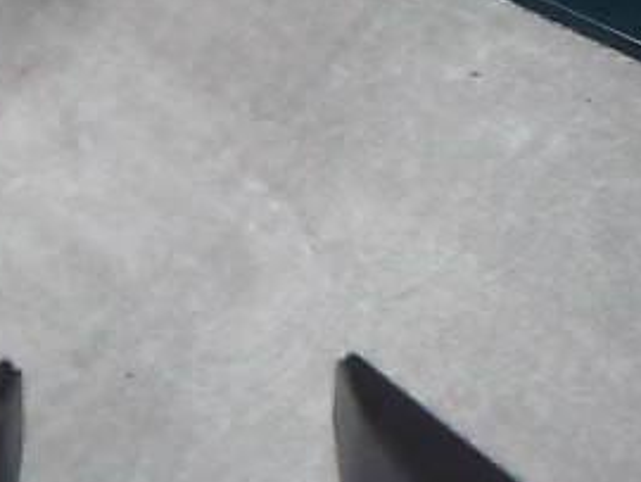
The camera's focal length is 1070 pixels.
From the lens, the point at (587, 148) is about 327 millimetres away.
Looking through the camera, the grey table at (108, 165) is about 355 millimetres away.
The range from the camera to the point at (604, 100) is 331 millimetres.
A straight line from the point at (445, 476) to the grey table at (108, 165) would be 275 millimetres long.
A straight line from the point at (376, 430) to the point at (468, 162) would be 235 millimetres long.
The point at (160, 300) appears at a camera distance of 336 millimetres.
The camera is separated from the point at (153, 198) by 348 millimetres.
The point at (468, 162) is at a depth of 333 millimetres.
